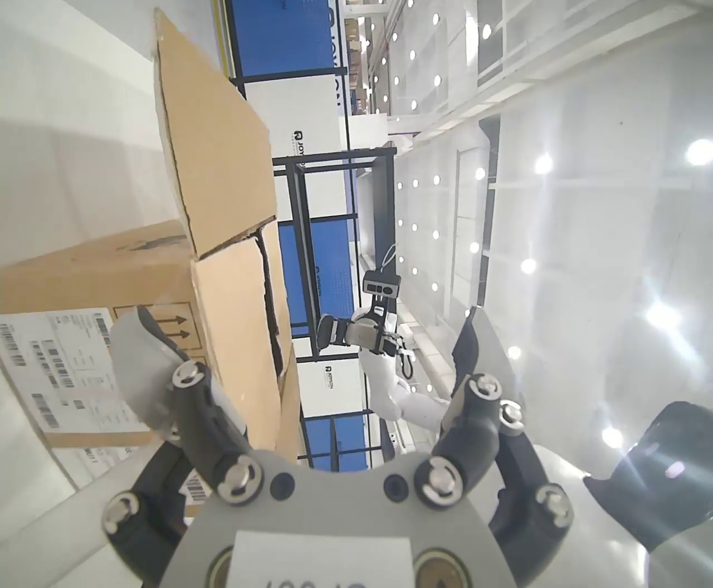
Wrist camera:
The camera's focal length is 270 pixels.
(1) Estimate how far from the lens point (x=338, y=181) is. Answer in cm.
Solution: 300.8 centimeters
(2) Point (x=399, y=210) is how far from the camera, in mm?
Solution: 7697 millimeters
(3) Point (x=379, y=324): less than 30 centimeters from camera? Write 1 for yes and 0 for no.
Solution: 0
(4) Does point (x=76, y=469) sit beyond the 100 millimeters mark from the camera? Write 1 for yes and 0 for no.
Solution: 1
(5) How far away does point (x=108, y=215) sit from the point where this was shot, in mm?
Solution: 273 millimeters
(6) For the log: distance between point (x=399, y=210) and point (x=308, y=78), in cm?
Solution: 547.6 centimeters
